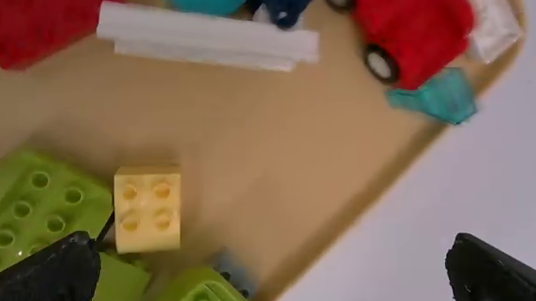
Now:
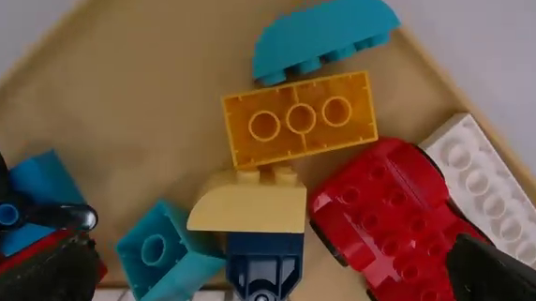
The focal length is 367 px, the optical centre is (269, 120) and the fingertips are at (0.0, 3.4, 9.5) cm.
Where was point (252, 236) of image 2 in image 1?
out of view
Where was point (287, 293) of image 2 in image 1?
[305, 3]
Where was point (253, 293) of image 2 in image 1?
[278, 0]
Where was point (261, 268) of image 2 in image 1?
out of view
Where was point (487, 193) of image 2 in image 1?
out of view
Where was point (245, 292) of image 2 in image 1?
out of view
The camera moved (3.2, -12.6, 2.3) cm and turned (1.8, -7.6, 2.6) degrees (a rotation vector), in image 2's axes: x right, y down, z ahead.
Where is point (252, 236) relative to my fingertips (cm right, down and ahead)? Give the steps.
Match in image 1: out of view, so can't triangulate
Estimated depth ≈ 15.5 cm
Right of the camera = (x - centre x) × depth / focal length = (252 - 269) × 15.5 / 367 = -0.7 cm
Down from the camera = (y - centre y) × depth / focal length = (236 - 120) × 15.5 / 367 = 4.9 cm
Offset = (right, down, depth) - fingertips = (-0.7, 4.9, 15.5) - (0.0, 3.4, 9.5) = (-0.7, 1.5, 6.0) cm
Between the fingers? no
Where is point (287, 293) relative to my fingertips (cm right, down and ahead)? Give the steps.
Match in image 1: (305, 3)
Lens distortion: small
With the camera's turn undone = (305, 3) rotated by (-1.8, 7.6, -2.6) degrees = (349, 11)
Shift in y = 11 - 293 = -282 px
Pixels from centre = 11 - 120 = -109 px
Depth = (focal length × move down - pixels from centre × move ahead) / shift = (367 × (-12.6) - (-109) × 2.3) / (-282) = (-4624.2 - (-250.7)) / (-282) = -4373.5 / (-282) = 15.5 cm
Right of the camera = (x - centre x) × depth / focal length = (287 - 269) × 15.5 / 367 = 0.8 cm
Down from the camera = (y - centre y) × depth / focal length = (293 - 120) × 15.5 / 367 = 7.3 cm
Offset = (right, down, depth) - fingertips = (0.8, 7.3, 15.5) - (0.0, 3.4, 9.5) = (0.8, 3.9, 6.0) cm
Between the fingers? no
